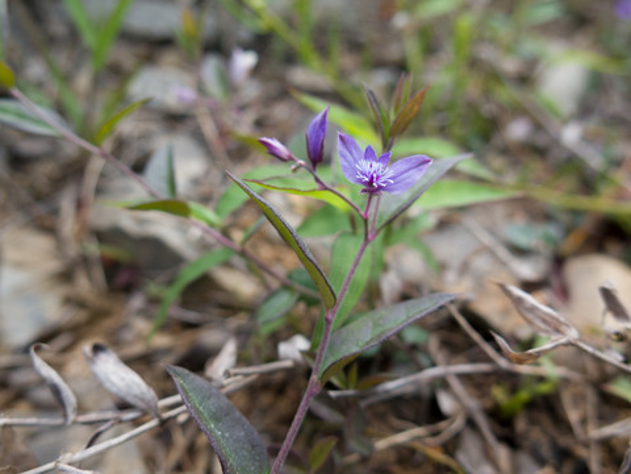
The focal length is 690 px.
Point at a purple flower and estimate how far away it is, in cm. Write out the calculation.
Pixel: (377, 167)
Edges: (339, 157), (418, 178)
Apparent span = √((418 - 339)² + (178 - 157)²) = 82 px
True span ≈ 1.6 cm
Depth = focal length × true span / apparent span = 690 × 1.6 / 82 = 13.5 cm
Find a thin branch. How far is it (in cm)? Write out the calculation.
Pixel: (157, 195)
Edges: (9, 90), (317, 295)
Apparent span = √((317 - 9)² + (295 - 90)²) = 370 px
True span ≈ 9.3 cm
Depth = focal length × true span / apparent span = 690 × 9.3 / 370 = 17.3 cm
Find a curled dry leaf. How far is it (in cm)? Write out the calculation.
Pixel: (54, 383)
Edges: (32, 345), (74, 416)
Apparent span = √((74 - 32)² + (416 - 345)²) = 82 px
True span ≈ 1.8 cm
Depth = focal length × true span / apparent span = 690 × 1.8 / 82 = 15.1 cm
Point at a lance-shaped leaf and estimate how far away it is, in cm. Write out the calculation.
Pixel: (293, 244)
Edges: (229, 173), (334, 304)
Apparent span = √((334 - 229)² + (304 - 173)²) = 168 px
True span ≈ 3.2 cm
Depth = focal length × true span / apparent span = 690 × 3.2 / 168 = 13.1 cm
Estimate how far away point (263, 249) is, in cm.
24.7
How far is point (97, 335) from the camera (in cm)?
22.9
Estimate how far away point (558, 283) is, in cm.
22.9
